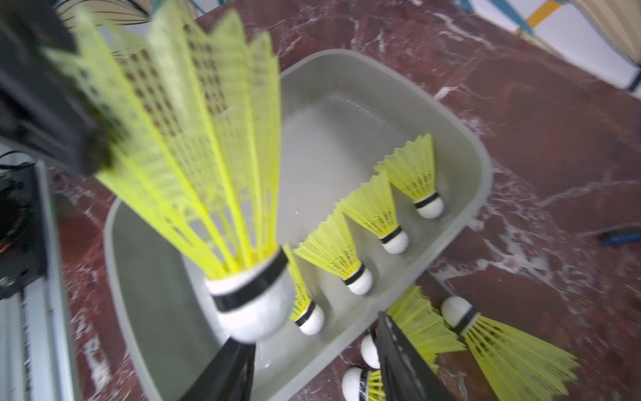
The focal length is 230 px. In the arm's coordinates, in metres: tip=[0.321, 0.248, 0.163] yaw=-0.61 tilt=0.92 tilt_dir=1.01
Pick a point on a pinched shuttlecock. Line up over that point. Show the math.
Pinched shuttlecock: at (526, 368)
Going straight down, the gripper lands at: (325, 321)
Offset right in the image ≈ 0.143 m
Offset up in the image ≈ -0.026 m
Image right, in the arm's axes = (cos(yaw), sin(yaw)) = (cos(-0.61), sin(-0.61)) = (0.820, -0.573)
Image up, in the arm's axes = (-sin(yaw), cos(yaw)) = (0.573, 0.820)
Move = offset right × image right + offset up × image up = 0.143 × (0.820, -0.573) + (-0.026) × (0.573, 0.820) = (0.102, -0.103) m
New position = tip + move = (0.321, 0.248) + (0.102, -0.103) = (0.423, 0.145) m
Distance to move = √(0.102² + (-0.103)²) = 0.145 m
Already lined up (within 0.02 m)? 0.145 ≥ 0.02, so no
